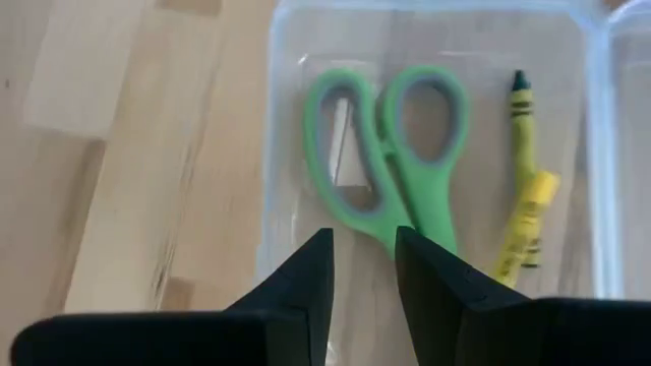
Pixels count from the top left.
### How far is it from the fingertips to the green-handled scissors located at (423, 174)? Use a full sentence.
From the fingertips, the distance to the green-handled scissors located at (423, 174) comes to 50 mm.

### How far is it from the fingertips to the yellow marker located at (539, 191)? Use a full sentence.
From the fingertips, the distance to the yellow marker located at (539, 191) comes to 86 mm.

